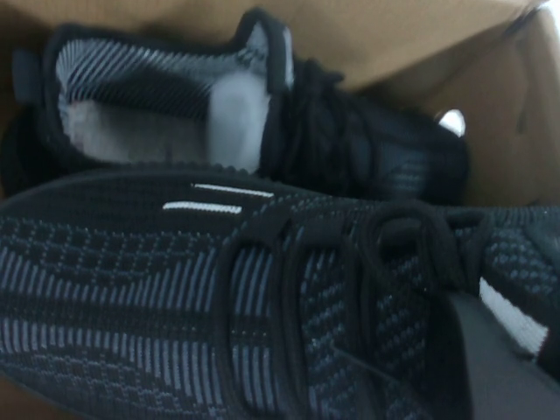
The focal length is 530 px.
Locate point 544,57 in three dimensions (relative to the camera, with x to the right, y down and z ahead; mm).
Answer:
(158, -94, 314)

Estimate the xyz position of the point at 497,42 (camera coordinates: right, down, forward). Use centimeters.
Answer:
(14.1, -11.2, 34.0)

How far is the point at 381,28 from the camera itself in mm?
303

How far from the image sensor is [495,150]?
33.5 cm

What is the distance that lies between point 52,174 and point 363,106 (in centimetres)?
14.0

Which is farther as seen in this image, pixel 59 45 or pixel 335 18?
pixel 335 18

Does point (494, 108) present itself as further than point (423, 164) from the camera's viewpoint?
Yes

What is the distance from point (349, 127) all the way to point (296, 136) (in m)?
0.031

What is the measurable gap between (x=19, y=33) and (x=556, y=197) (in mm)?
288

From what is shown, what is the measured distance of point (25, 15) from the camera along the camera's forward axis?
23.1 cm

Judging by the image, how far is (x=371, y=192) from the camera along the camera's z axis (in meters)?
0.246

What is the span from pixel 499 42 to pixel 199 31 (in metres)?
0.196

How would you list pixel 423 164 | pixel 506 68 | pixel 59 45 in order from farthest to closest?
pixel 506 68 → pixel 423 164 → pixel 59 45

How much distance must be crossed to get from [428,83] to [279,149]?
0.211 metres

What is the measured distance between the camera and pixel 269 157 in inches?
8.30

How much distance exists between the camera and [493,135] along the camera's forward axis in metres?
0.339

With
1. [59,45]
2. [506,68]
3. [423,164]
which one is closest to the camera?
[59,45]

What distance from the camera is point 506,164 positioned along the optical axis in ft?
1.075

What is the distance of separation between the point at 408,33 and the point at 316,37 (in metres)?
0.061

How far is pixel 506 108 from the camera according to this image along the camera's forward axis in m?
0.332

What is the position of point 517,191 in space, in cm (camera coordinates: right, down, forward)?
(14.4, -1.6, 31.9)

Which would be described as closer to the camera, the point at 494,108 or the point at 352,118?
the point at 352,118

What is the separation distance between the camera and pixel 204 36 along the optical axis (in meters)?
0.270
